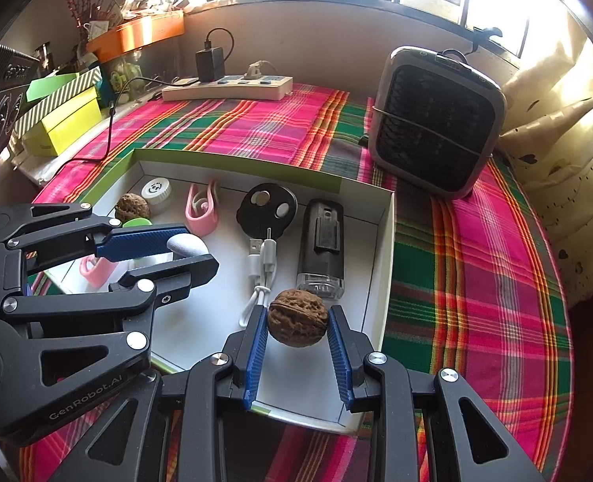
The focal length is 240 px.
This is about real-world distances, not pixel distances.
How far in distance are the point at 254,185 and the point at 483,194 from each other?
0.270 m

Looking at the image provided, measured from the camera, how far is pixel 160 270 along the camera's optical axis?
0.314ft

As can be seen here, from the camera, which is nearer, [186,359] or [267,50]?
[186,359]

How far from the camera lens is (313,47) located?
396 mm

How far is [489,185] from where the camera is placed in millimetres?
250

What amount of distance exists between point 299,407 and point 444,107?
234 millimetres

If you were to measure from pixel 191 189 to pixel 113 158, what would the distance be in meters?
0.195

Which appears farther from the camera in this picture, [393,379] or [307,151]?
[307,151]

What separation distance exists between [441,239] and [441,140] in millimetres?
86

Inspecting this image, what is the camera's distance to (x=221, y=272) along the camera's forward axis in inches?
5.95

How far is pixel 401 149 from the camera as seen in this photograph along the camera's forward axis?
196 millimetres

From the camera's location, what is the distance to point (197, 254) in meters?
0.121

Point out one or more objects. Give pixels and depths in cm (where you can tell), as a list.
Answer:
- cable (262, 271)
- tray (384, 271): 12.4 cm
- walnut (297, 317): 10.7 cm

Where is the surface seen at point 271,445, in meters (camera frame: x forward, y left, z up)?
(0.092, 0.013, -0.105)

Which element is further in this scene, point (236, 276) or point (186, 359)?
point (236, 276)

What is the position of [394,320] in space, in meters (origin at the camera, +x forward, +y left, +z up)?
(0.138, -0.061, -0.049)

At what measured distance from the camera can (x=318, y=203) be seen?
0.536 ft

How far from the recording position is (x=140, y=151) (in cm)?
19.0
